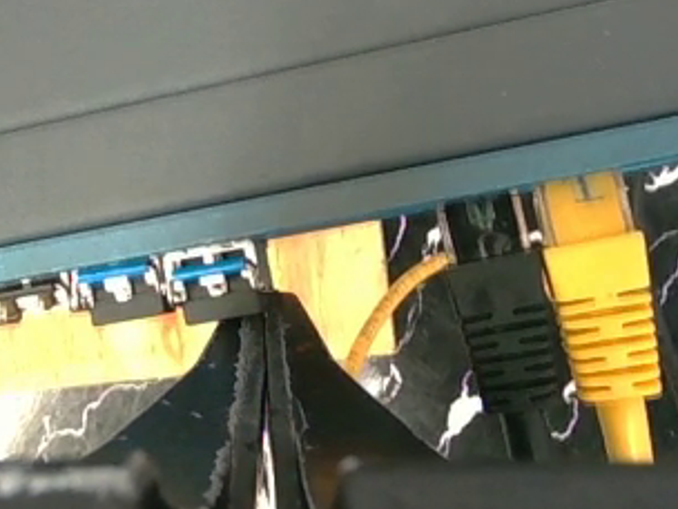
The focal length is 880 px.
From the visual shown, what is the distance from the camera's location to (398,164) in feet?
0.379

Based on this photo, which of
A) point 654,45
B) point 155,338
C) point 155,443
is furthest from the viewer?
point 155,338

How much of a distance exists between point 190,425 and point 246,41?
5.4 cm

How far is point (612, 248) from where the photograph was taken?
123 mm

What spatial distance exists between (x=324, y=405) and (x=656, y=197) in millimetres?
368

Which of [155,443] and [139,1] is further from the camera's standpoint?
[139,1]

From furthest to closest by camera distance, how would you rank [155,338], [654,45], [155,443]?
1. [155,338]
2. [654,45]
3. [155,443]

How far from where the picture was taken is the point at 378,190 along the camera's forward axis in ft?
0.381

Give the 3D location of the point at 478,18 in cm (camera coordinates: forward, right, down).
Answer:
(11.4, 1.8, -3.1)

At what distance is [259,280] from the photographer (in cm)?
12.9

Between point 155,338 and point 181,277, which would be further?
point 155,338

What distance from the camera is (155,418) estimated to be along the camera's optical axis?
9.2 cm

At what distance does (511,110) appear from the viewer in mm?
113

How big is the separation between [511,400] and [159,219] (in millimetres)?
56

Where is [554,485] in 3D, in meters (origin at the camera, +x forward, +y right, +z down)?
(0.035, 0.008, 0.009)

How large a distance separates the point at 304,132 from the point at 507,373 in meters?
0.044

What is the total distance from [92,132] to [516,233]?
6.1 cm

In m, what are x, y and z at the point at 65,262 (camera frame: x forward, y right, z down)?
(0.121, -0.039, 0.001)

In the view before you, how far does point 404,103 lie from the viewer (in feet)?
0.377

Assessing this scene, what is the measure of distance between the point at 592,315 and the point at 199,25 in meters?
0.068

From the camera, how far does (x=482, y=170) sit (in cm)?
11.5

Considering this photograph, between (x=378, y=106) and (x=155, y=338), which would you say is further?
(x=155, y=338)

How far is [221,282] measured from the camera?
12.7cm
